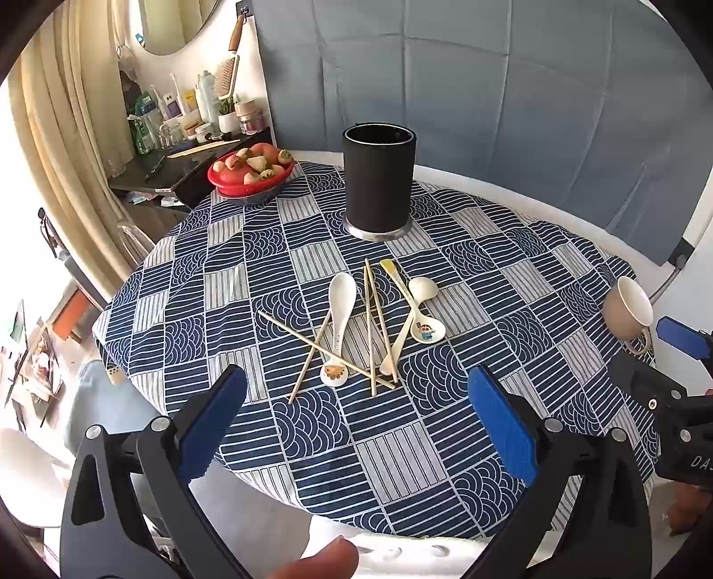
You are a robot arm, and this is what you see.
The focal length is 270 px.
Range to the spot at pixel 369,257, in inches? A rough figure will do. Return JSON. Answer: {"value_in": 16}
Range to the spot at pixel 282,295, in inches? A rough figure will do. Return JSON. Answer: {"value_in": 15}
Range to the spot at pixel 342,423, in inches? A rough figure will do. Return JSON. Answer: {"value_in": 10}
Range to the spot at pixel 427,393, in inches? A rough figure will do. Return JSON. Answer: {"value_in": 11}
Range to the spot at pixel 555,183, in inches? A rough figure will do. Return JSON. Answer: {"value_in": 18}
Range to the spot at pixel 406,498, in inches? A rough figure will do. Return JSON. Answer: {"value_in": 8}
